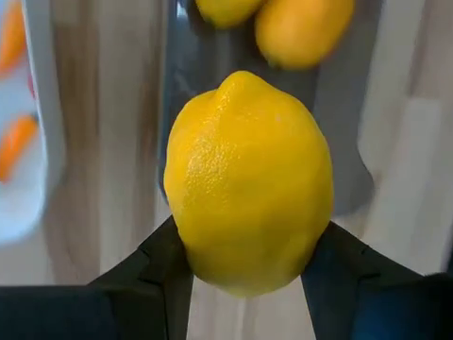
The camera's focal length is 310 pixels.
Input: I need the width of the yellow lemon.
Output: 0.044 m.
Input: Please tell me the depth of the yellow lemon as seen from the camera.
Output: 0.074 m.
